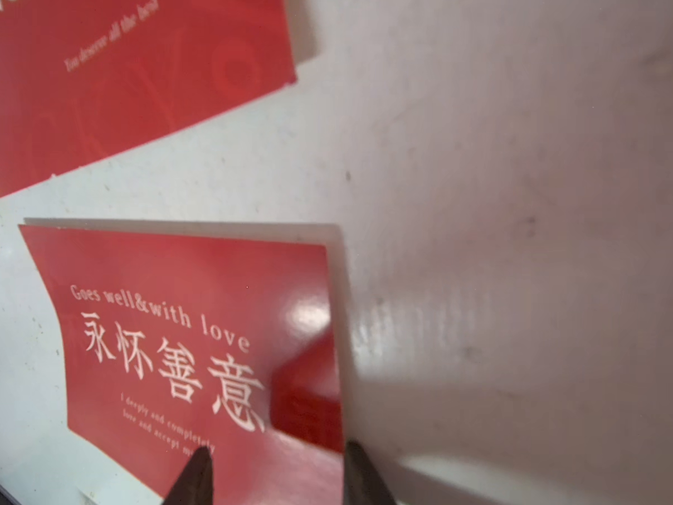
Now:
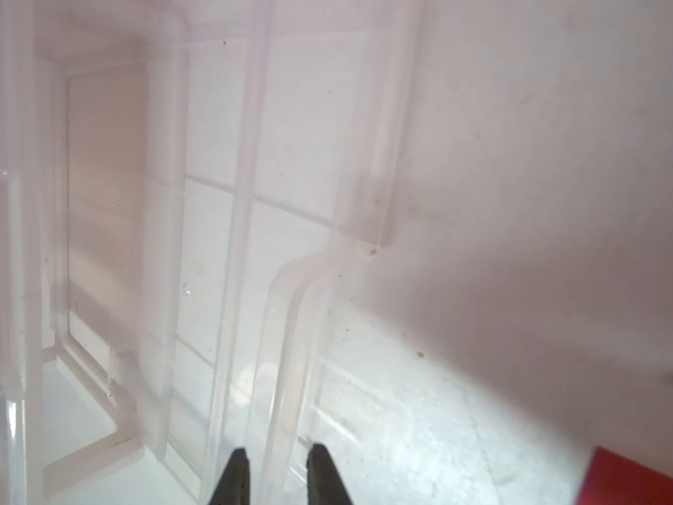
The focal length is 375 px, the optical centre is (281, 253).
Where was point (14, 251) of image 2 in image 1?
out of view
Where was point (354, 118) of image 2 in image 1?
out of view
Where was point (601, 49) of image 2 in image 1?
out of view
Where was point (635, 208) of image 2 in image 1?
out of view
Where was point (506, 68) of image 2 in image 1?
out of view
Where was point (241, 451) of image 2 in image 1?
on the gripper
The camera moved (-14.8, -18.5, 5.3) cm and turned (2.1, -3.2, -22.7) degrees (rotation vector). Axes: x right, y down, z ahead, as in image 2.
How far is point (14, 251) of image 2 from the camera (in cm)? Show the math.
Match in image 1: out of view, so can't triangulate
Depth ≈ 14.9 cm
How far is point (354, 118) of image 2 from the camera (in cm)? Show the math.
Match in image 1: out of view, so can't triangulate
Depth ≈ 12.0 cm
